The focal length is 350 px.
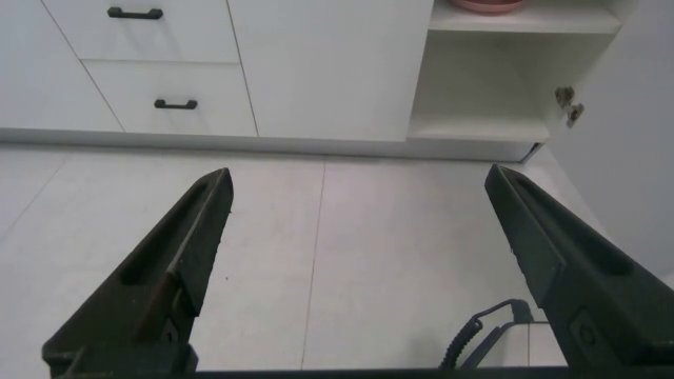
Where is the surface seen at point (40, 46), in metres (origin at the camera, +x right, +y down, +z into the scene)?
(-0.650, -0.329, 0.745)

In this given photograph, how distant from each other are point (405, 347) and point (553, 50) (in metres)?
0.803

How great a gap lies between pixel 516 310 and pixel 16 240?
1169 millimetres

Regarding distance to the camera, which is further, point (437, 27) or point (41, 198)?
point (41, 198)

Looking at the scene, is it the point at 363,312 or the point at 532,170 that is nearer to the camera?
the point at 363,312

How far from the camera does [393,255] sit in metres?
0.812

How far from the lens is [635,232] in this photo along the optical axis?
66.4 cm

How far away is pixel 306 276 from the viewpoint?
0.774 m

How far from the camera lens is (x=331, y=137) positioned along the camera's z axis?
0.904m

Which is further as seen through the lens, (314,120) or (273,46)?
(314,120)

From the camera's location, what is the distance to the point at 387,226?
0.863m

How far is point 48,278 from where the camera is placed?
2.516ft

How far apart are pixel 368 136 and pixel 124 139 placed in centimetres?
71.7

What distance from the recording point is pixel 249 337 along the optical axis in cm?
68.8

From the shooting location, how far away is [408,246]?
2.716ft

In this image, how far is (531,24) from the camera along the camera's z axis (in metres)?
0.661

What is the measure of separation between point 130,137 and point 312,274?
0.685m

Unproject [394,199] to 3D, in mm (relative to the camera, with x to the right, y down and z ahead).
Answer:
(156, 10, 917)

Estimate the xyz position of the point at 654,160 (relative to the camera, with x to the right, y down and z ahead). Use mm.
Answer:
(585, -65, 619)

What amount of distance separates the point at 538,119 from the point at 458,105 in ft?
0.697

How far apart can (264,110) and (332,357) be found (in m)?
0.576
